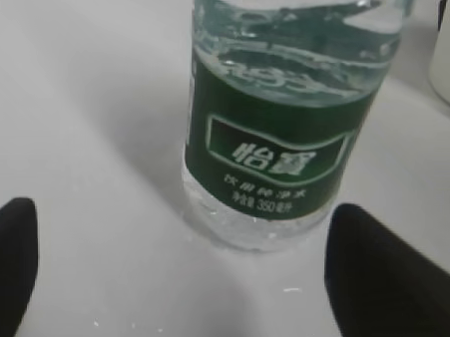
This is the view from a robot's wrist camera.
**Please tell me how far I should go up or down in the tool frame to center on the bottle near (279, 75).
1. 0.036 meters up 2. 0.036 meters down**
1

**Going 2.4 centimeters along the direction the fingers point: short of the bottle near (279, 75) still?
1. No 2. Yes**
1

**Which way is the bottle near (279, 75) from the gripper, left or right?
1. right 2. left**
1

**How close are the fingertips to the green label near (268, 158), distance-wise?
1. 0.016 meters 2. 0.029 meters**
2

